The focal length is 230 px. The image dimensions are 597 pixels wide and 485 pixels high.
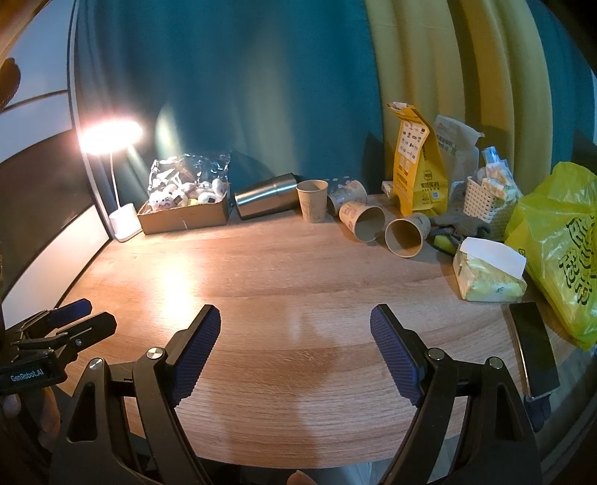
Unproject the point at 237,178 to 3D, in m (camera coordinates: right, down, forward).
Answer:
(-0.166, -0.185, 0.618)

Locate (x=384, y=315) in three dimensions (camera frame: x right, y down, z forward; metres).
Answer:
(0.043, 0.035, 0.102)

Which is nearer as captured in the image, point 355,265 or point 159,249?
point 355,265

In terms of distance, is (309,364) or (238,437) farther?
(309,364)

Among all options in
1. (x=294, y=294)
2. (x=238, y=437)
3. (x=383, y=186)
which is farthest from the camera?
(x=383, y=186)

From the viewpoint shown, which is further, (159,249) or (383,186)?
(383,186)

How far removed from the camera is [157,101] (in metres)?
0.433

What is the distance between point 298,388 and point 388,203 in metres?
0.501

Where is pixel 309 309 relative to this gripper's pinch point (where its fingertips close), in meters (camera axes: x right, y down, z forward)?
(0.017, 0.056, 0.188)

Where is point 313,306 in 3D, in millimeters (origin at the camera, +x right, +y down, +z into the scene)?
(25, 89, 322)

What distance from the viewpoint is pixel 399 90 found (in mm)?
460

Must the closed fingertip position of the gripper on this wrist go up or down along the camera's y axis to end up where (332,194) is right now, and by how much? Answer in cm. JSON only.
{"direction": "up", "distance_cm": 14.9}

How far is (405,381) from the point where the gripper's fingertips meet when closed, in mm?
74

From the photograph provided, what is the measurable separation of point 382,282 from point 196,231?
1.434 feet

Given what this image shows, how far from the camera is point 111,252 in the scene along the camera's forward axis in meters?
0.488

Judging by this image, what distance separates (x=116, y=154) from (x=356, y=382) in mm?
751

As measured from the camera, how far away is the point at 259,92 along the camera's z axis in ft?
1.557

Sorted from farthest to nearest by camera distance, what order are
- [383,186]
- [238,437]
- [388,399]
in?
[383,186], [388,399], [238,437]

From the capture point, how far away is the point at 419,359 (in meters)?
0.069

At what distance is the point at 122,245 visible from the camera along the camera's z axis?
0.511 m

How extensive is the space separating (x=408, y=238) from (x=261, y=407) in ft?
1.235

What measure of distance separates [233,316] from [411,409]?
265mm

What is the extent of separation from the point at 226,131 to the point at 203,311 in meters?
0.562

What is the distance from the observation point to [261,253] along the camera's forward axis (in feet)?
1.440

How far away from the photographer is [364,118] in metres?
0.528

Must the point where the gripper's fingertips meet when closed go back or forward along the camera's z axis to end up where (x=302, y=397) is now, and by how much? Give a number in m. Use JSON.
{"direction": "forward", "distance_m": 0.081}

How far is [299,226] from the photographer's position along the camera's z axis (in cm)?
51.2
